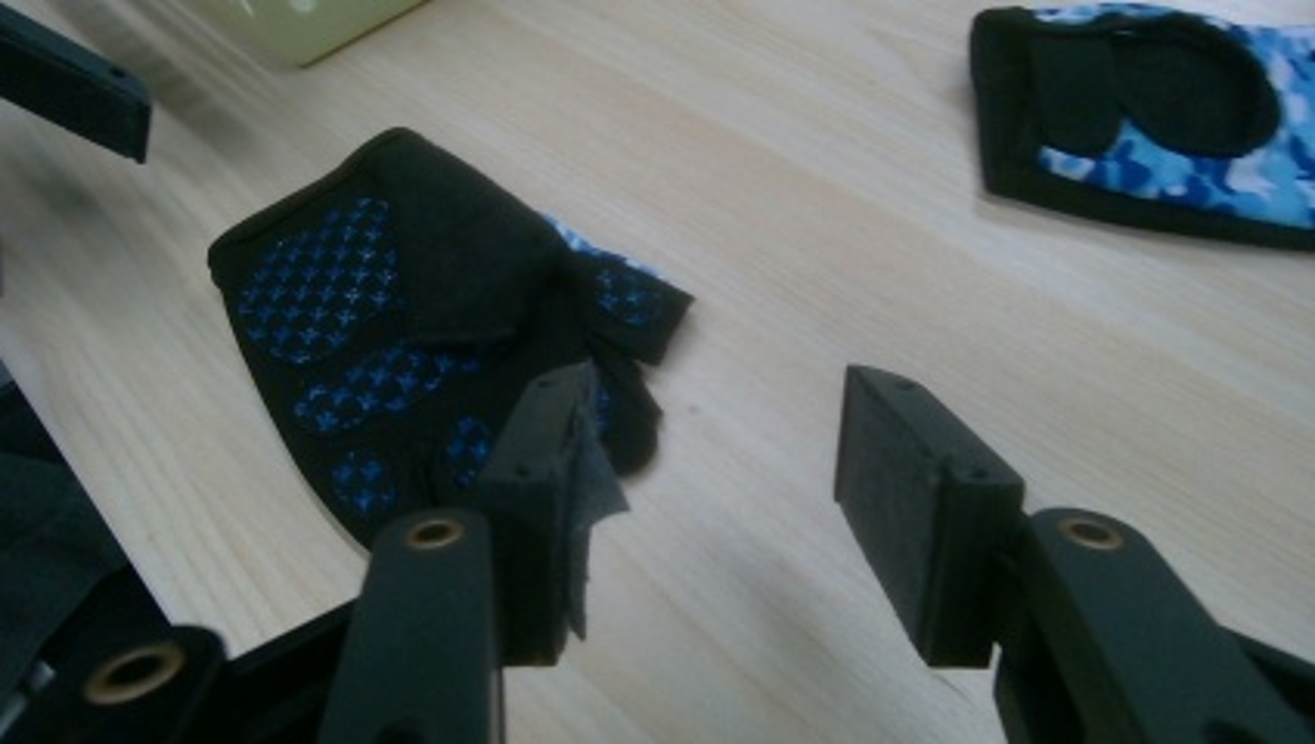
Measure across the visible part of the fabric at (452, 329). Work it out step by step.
Real span ≈ 8.9 cm
Edges: (274, 419), (607, 253)
Apparent span = √((607 − 274)² + (419 − 253)²) = 372 px
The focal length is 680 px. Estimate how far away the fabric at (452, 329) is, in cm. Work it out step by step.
Depth = focal length × real span ÷ apparent span = 680 × 8.9 ÷ 372 = 16.3 cm
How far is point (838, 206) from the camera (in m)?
0.19
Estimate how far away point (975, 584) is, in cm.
7.1
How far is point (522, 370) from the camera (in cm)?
15.8
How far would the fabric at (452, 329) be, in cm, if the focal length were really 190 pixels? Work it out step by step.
Depth = focal length × real span ÷ apparent span = 190 × 8.9 ÷ 372 = 4.5 cm
